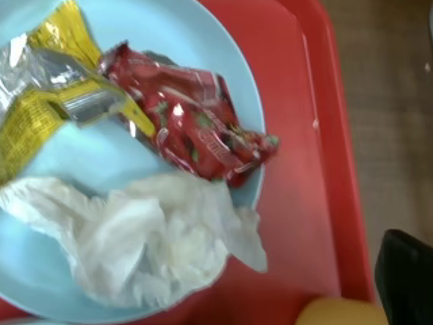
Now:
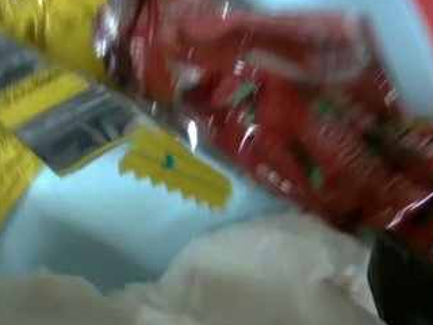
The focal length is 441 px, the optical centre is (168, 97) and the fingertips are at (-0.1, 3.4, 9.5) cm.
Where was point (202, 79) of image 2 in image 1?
[142, 97]
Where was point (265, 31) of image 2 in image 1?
[175, 77]
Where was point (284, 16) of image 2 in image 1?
[184, 71]
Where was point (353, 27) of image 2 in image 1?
[215, 79]
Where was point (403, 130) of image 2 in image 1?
[238, 134]
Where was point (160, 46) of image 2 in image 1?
[125, 78]
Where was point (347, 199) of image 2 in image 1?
[208, 167]
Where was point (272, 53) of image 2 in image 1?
[177, 88]
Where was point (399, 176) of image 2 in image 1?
[235, 157]
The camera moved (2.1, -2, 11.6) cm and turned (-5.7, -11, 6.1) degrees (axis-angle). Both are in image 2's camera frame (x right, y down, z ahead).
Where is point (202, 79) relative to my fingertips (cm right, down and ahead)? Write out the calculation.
In image 1: (142, 97)
Lens distortion: small
Corrected for the turn = (142, 97) rotated by (5.7, 11, -6.1) degrees = (225, 51)
Parallax in y = 51 - 79 = -28 px
Pixels from centre = 51 - 97 = -46 px
Depth = (focal length · move down - pixels from centre · move ahead) / parallax = (441 · (-2) - (-46) · 11.6) / (-28) = (-882 - (-533.6)) / (-28) = -348.4 / (-28) = 12.4 cm
Right of the camera = (x - centre x) · depth / focal length = (202 - 168) · 12.4 / 441 = 1.0 cm
Down from the camera = (y - centre y) · depth / focal length = (79 - 97) · 12.4 / 441 = -0.5 cm
Offset = (right, down, depth) - fingertips = (1.0, -0.5, 12.4) - (-0.1, 3.4, 9.5) = (1.1, -3.9, 2.9) cm
Is that point where the fingertips would close? no
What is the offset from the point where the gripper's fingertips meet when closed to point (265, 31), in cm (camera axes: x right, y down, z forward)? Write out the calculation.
In image 1: (175, 77)
Lens distortion: small
Corrected for the turn = (175, 77) rotated by (5.7, 11, -6.1) degrees = (257, 26)
Parallax in x = 257 - 265 = -8 px, too small to triangulate
Depth ≈ 11.0 cm
Right of the camera = (x - centre x) · depth / focal length = (265 - 168) · 11.0 / 441 = 2.4 cm
Down from the camera = (y - centre y) · depth / focal length = (31 - 97) · 11.0 / 441 = -1.6 cm
Offset = (right, down, depth) - fingertips = (2.4, -1.6, 11.0) - (-0.1, 3.4, 9.5) = (2.5, -5.0, 1.5) cm
Is that point where the fingertips would close? no
